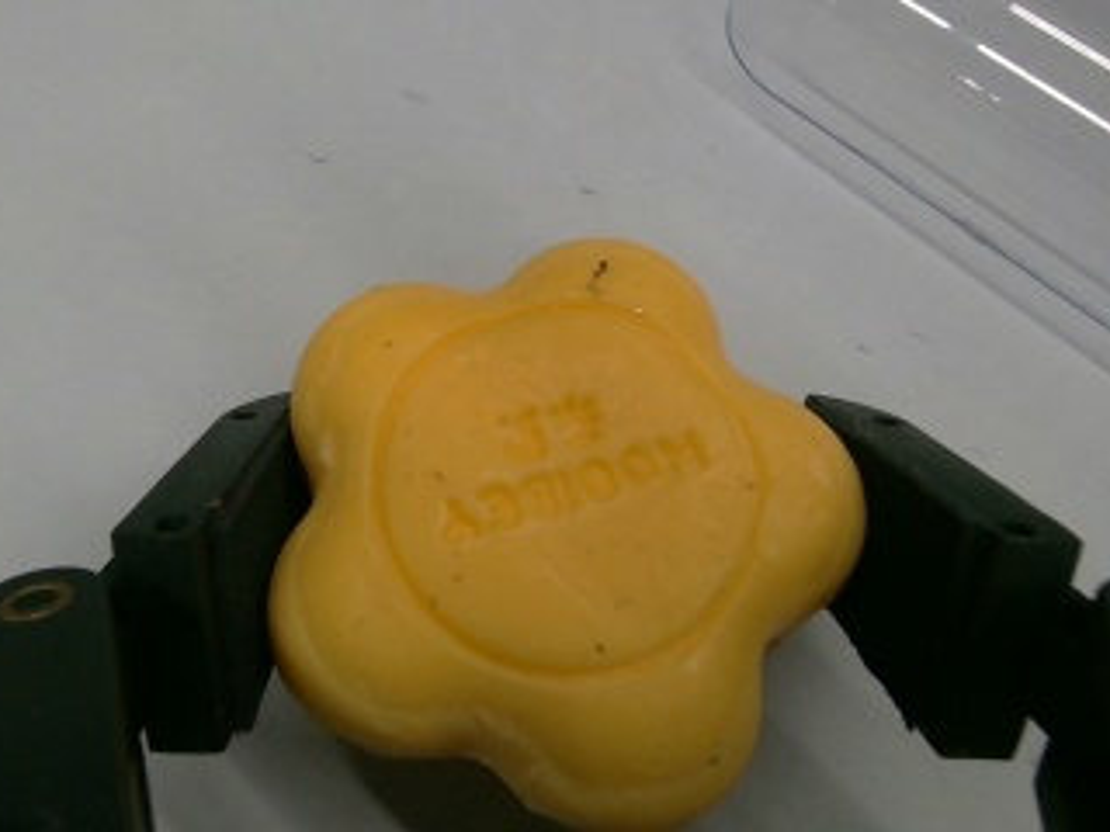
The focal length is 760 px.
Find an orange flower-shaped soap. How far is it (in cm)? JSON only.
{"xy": [584, 525], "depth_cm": 6.4}
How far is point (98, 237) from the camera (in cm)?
12.4
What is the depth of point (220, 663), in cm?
6.6
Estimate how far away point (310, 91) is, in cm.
13.9
